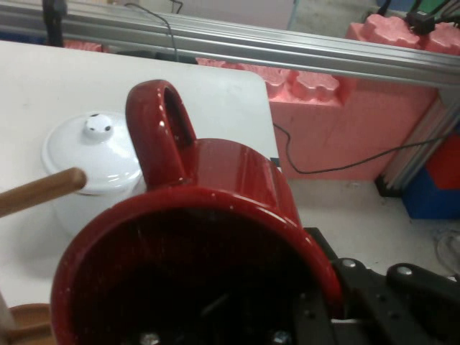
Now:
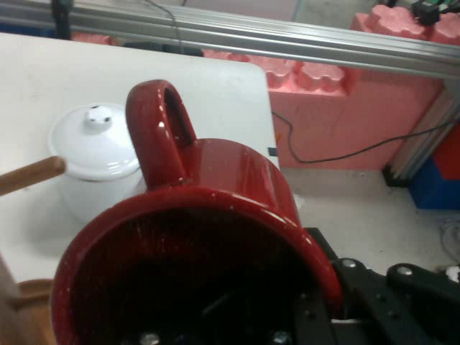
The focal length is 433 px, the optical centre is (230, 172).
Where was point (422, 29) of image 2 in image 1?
[417, 38]
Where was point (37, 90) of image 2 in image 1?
[27, 98]
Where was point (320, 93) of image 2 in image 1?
[314, 102]
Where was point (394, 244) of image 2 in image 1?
[390, 255]
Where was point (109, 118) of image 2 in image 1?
[110, 127]
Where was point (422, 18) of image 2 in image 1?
[417, 27]
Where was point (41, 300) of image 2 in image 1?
[38, 332]
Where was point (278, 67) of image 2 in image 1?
[273, 77]
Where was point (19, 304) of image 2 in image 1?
[13, 338]
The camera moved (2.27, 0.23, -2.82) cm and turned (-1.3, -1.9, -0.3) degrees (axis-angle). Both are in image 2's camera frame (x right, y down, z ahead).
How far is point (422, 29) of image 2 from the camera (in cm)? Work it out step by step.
In image 1: (417, 38)
Lens distortion: small
Corrected for the turn = (417, 38) rotated by (1.3, 1.9, 0.3) degrees = (436, 26)
Disparity in x = 436 - 422 = 14 px
Pixels from centre = 436 - 230 = 206 px
Depth = (focal length · move right - pixels from centre · move ahead) / disparity = (433 · 2.27 - 206 · (-2.82)) / 14 = (982.91 - (-580.92)) / 14 = 1563.83 / 14 = 111.7 cm
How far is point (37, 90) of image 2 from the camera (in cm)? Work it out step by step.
In image 1: (27, 98)
Lens distortion: small
Corrected for the turn = (27, 98) rotated by (1.3, 1.9, 0.3) degrees = (44, 88)
Disparity in x = 44 - 37 = 7 px, too small to triangulate
Estimated depth ≈ 65.6 cm
